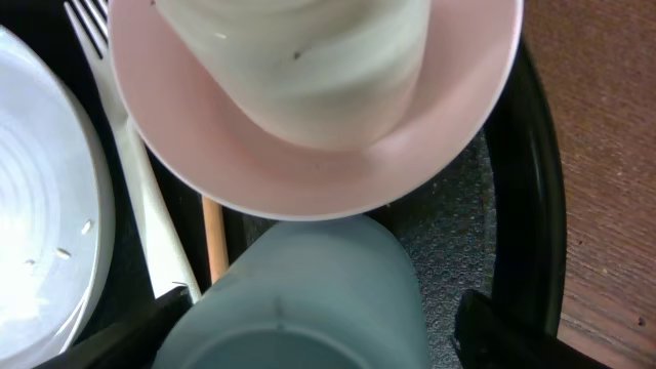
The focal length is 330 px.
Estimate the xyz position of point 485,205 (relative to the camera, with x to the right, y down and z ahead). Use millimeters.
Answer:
(65, 9, 135)

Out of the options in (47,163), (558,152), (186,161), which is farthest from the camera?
(47,163)

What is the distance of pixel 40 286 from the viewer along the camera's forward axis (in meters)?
0.157

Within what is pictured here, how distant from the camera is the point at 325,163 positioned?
11.7 cm

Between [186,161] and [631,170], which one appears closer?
[186,161]

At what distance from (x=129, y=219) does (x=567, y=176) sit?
19.4 centimetres

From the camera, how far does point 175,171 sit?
10.1cm

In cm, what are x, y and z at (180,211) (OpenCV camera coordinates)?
(-6.5, 1.3, 14.9)

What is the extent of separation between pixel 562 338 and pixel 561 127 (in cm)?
8.9

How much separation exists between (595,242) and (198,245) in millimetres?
170

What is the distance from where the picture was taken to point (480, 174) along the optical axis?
5.34 inches

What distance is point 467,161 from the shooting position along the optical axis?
5.38 inches

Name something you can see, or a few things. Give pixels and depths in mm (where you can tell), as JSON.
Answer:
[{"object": "light blue cup", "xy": [306, 297], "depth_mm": 69}, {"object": "small cream cup", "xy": [306, 62]}]

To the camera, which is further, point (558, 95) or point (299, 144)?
point (558, 95)

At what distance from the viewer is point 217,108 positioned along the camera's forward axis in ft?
0.396

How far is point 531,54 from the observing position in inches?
5.49

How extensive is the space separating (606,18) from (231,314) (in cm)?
18.3

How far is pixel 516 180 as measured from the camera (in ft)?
0.423
